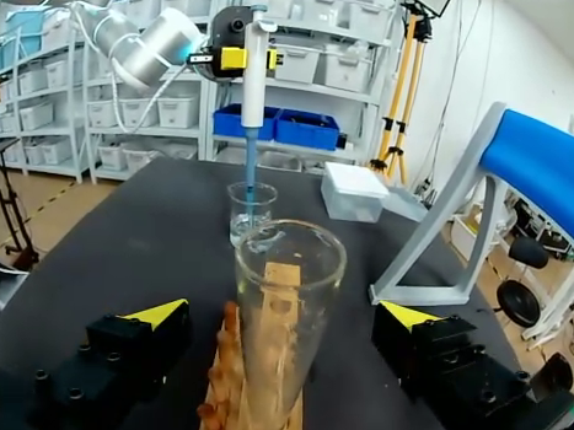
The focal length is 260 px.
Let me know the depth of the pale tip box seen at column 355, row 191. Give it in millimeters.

Depth: 445 millimeters.

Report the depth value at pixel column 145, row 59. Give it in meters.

That's 0.358 meters.

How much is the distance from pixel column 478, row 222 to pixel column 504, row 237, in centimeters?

Roughly 102.2 centimeters in a straight line.

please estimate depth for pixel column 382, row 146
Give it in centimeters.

It's about 158.7 centimeters away.

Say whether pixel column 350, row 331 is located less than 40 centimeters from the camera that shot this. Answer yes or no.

yes

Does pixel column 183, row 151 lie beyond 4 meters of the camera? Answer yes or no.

no

